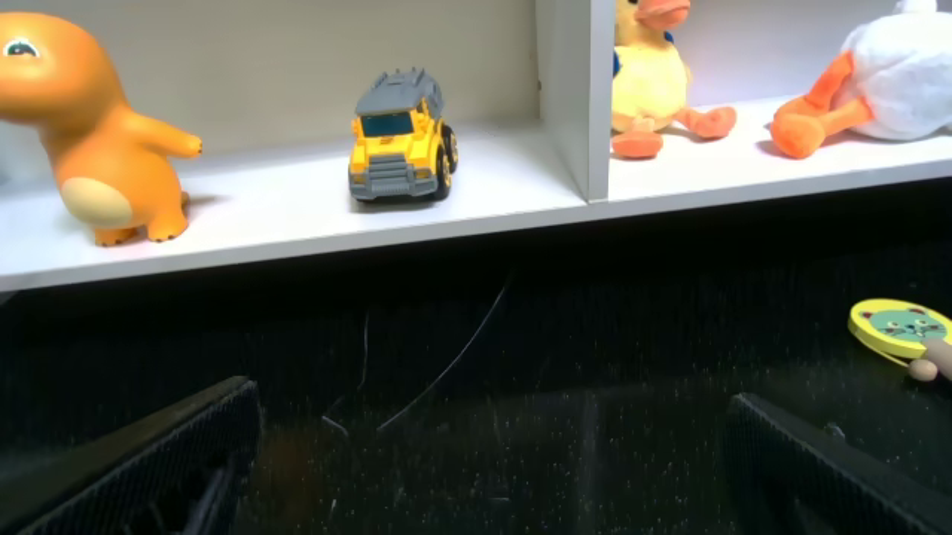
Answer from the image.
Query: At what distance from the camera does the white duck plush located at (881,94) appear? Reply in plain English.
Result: The distance between the lens and the white duck plush located at (881,94) is 291 millimeters.
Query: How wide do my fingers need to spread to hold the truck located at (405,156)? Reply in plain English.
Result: Measured across, the truck located at (405,156) comes to 74 millimeters.
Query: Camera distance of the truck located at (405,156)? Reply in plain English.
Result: The estimated depth of the truck located at (405,156) from the camera is 301 millimeters.
